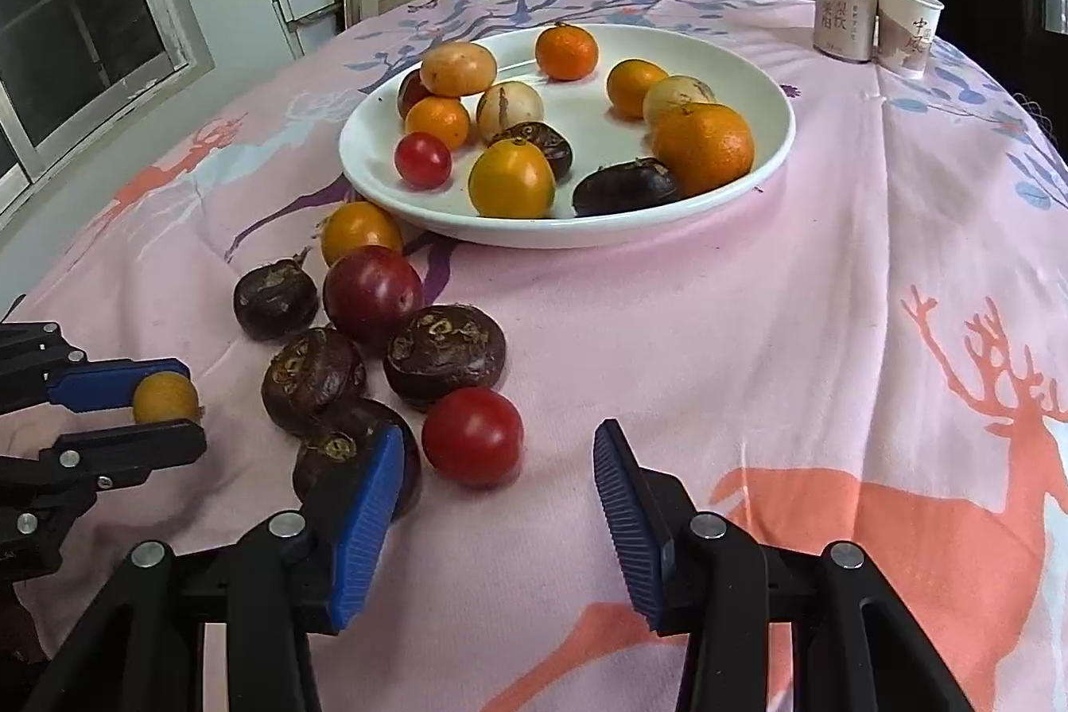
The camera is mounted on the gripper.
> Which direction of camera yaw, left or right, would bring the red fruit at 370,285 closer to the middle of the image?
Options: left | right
left
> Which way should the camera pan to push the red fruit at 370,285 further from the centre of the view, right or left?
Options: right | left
right
